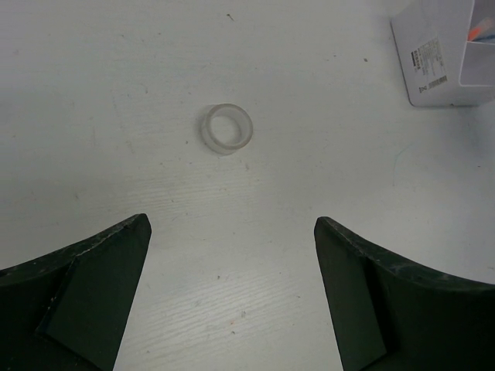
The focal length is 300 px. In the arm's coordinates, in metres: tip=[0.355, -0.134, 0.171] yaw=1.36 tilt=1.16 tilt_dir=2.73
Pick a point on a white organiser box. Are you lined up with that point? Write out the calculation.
White organiser box: at (449, 69)
Going straight down, the gripper lands at: (170, 239)
Gap right in the picture ≈ 0.332 m
Gap up in the picture ≈ 0.223 m
Picture right, in the arm's axes = (cos(yaw), sin(yaw)) = (cos(1.36), sin(1.36)) = (0.209, 0.978)
Picture up, in the arm's axes = (-sin(yaw), cos(yaw)) = (-0.978, 0.209)
Move = gap right × picture right + gap up × picture up = 0.332 × (0.209, 0.978) + 0.223 × (-0.978, 0.209) = (-0.149, 0.371) m
Target = tip + move = (0.355, -0.134) + (-0.149, 0.371) = (0.206, 0.237) m
Distance to move = √((-0.149)² + 0.371²) = 0.400 m
Lined up (within 0.02 m)? 0.400 ≥ 0.02, so no
